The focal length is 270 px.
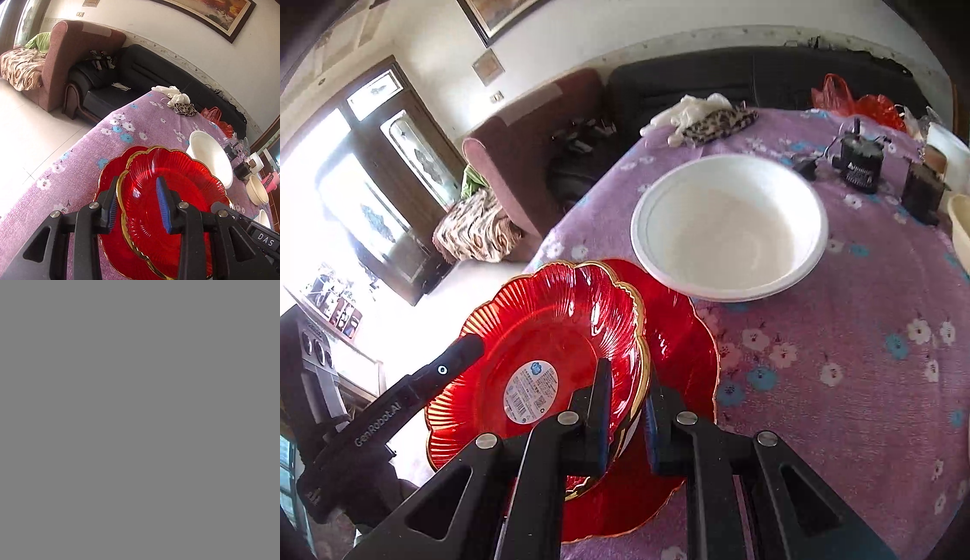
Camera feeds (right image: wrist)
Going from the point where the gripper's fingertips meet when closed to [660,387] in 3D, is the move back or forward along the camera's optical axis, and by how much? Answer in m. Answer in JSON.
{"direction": "back", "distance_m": 0.033}

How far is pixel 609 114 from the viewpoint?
1271mm

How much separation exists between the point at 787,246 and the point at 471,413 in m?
0.273

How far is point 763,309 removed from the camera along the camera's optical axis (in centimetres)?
18.2

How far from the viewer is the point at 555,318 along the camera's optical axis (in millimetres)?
173

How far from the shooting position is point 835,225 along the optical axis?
0.629 ft

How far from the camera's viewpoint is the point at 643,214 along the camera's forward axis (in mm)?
210

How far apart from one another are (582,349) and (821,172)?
1.145ft

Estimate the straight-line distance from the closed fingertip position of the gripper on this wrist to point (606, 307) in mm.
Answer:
39

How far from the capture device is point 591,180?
1.106 m

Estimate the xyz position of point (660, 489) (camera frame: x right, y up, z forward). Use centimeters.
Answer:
(1.7, -8.5, 9.4)

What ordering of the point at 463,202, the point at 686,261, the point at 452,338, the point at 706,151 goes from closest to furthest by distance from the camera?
the point at 686,261, the point at 706,151, the point at 452,338, the point at 463,202

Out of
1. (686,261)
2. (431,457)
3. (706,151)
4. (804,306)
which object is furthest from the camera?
(706,151)

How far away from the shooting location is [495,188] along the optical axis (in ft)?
3.643

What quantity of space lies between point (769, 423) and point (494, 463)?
6.13 inches

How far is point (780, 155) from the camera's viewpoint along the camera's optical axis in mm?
284

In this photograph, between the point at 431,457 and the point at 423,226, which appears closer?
the point at 431,457

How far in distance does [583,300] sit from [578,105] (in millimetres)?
1502

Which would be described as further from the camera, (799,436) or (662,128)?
(662,128)

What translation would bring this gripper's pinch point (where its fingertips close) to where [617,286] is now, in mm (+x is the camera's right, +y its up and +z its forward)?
(-3, 42, 10)

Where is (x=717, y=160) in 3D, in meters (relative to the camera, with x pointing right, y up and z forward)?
(0.088, 0.124, 0.207)

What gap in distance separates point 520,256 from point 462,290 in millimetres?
698

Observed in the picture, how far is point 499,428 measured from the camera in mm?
141

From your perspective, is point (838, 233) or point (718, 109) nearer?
point (838, 233)

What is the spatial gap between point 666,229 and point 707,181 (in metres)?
0.064

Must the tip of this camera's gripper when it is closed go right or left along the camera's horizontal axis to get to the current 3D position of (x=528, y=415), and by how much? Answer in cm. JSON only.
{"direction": "left", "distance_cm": 5.7}

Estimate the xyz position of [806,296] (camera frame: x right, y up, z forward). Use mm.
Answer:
(145, 1, 171)
